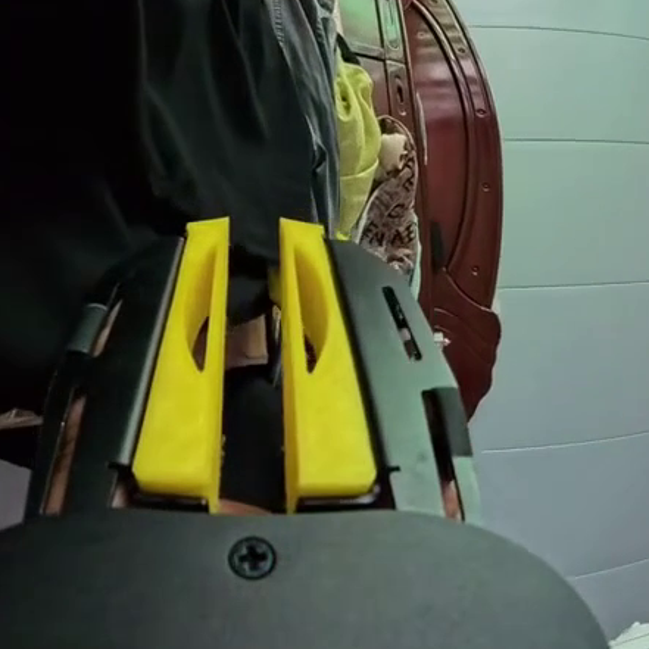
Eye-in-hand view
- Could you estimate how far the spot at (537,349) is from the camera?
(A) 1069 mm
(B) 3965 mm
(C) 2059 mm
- C
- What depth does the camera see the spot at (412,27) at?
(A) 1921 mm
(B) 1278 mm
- A
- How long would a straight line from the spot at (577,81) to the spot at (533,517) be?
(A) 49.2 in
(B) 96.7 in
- B
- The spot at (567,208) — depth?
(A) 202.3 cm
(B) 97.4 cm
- A
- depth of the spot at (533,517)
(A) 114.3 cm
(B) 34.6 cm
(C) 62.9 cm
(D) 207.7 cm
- D
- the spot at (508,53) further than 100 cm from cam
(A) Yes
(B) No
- A
